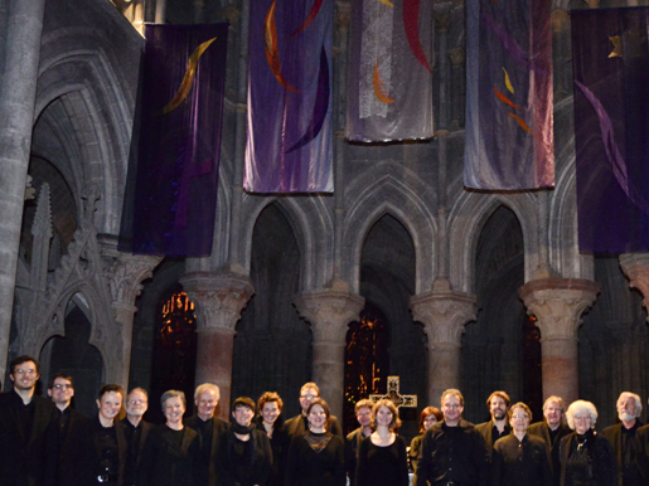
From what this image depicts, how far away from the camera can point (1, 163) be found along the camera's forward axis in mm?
8637

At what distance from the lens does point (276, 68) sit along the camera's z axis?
12.4 metres

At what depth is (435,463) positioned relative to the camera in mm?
5320

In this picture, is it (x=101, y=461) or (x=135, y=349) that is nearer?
(x=101, y=461)

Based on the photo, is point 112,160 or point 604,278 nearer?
point 112,160

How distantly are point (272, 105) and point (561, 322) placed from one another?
20.1 feet

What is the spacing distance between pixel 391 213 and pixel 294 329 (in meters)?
4.75

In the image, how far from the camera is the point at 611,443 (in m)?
5.18

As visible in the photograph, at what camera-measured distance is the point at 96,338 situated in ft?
36.0

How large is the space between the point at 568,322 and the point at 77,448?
977 cm

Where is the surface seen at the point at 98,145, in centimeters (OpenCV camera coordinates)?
(-337, -145, 1221)

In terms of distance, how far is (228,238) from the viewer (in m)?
14.1

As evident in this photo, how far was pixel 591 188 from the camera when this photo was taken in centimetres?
1036

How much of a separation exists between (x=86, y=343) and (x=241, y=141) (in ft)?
15.2

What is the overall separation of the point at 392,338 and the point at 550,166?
8.97m

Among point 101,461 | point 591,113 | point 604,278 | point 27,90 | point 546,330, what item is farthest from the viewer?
point 604,278

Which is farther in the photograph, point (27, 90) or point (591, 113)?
point (591, 113)

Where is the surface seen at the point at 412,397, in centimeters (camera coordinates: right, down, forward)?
(151, 264, 1263)

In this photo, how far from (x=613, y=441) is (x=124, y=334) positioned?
7896 millimetres

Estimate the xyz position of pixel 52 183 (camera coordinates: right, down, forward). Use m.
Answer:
(-5.25, -1.12, 15.76)

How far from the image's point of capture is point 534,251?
1355cm

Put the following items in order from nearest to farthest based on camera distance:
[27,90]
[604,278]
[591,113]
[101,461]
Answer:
[101,461]
[27,90]
[591,113]
[604,278]

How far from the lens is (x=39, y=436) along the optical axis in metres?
4.99
